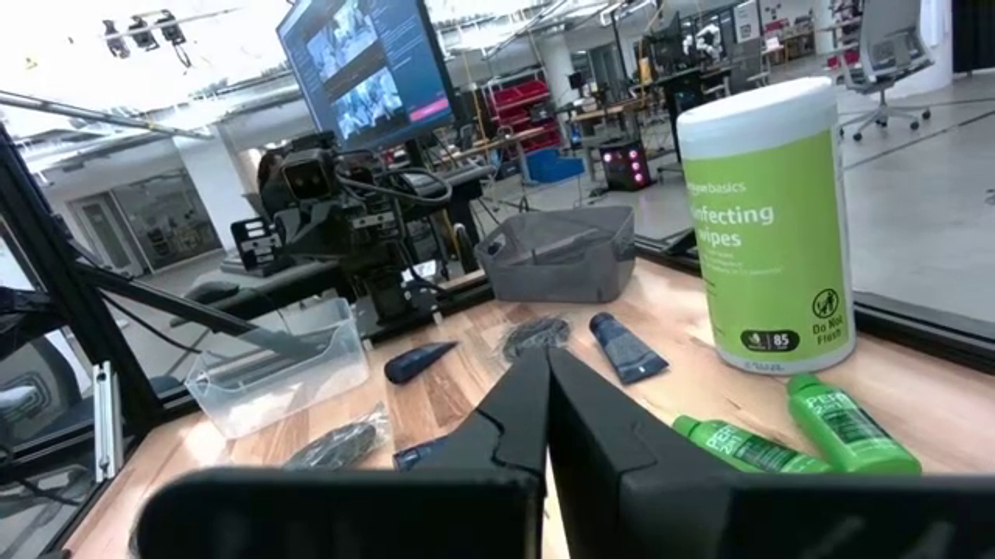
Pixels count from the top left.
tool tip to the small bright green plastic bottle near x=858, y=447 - 0.277 meters
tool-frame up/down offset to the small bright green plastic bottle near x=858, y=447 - 0.136 meters down
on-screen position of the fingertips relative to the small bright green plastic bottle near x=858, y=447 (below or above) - above
